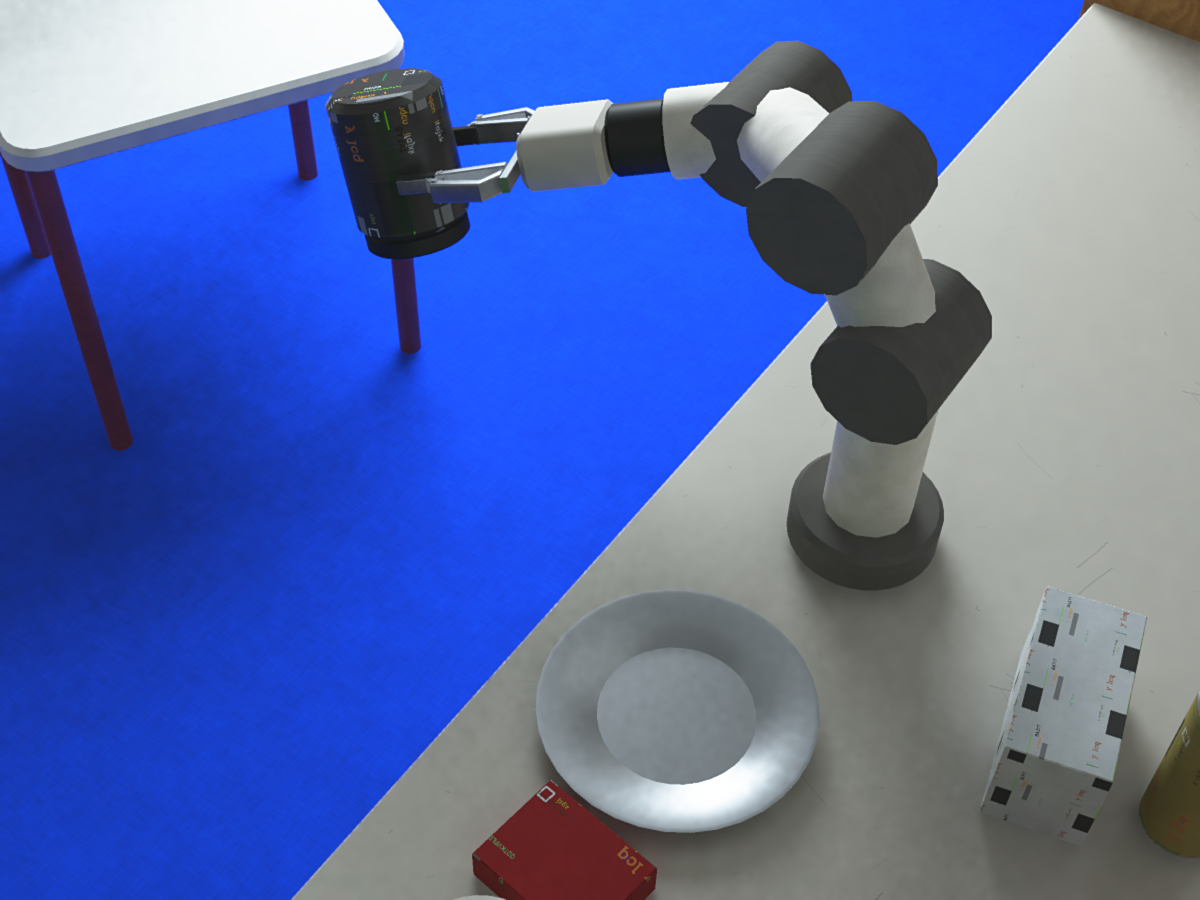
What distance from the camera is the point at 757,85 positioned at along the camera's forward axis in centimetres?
111.8

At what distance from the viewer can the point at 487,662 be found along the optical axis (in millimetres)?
1827

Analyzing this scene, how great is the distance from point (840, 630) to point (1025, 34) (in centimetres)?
175.6

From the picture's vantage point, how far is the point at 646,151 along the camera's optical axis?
115.5cm

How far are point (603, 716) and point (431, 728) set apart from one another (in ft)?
2.38

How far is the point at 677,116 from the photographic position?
3.741 ft

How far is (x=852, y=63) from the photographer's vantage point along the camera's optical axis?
8.406ft

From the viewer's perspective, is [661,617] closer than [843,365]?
No

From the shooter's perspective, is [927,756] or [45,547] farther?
[45,547]

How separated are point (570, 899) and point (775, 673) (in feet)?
0.71

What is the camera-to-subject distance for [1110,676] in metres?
1.02

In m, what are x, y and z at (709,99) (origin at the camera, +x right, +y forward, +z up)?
(0.075, 1.138, 0.240)

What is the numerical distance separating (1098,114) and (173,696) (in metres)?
1.11

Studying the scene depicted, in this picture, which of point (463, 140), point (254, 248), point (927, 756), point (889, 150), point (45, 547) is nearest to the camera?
point (889, 150)

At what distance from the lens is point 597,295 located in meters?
2.21

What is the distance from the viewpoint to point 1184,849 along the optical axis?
3.328ft

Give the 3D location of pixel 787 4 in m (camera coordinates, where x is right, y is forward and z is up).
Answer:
(0.301, 2.662, 0.715)
